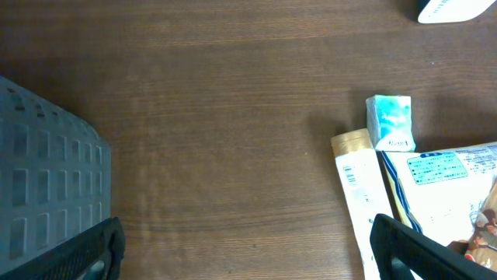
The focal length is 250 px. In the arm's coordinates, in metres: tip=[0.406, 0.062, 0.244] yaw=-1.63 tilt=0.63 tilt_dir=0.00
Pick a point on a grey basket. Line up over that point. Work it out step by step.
Grey basket: pixel (54, 148)
Going straight down, the gripper lands at: (256, 196)
Error right in the picture ~ -0.183 m
Error up in the picture ~ 0.047 m
Picture right, in the arm's axes = (cos(yaw), sin(yaw)) = (cos(-1.63), sin(-1.63)) = (-0.059, -0.998)
Picture up, in the arm's axes = (-sin(yaw), cos(yaw)) = (0.998, -0.059)
Move = error right * picture right + error up * picture up = -0.183 * (-0.059, -0.998) + 0.047 * (0.998, -0.059) = (0.058, 0.180) m
New position = tip + move = (0.406, 0.062) + (0.058, 0.180) = (0.464, 0.242) m
Distance to move = sqrt(0.058**2 + 0.180**2) = 0.189 m
Lined up before the move (within 0.02 m)? 0.189 >= 0.02, so no
